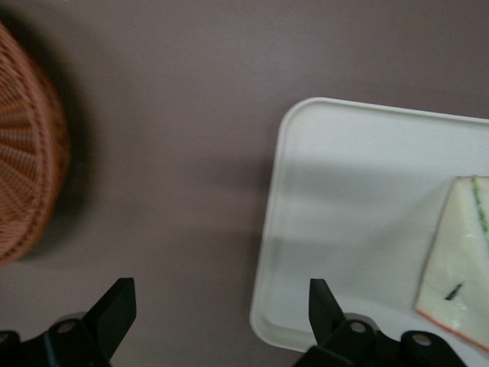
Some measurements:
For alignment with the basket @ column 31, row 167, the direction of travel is left.
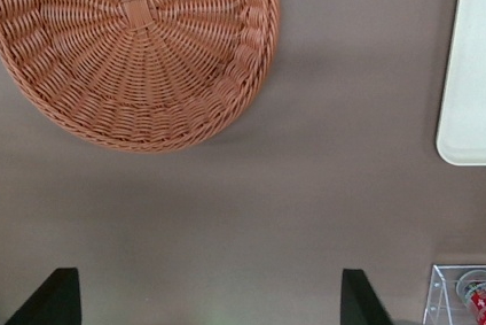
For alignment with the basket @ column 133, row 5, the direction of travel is left.
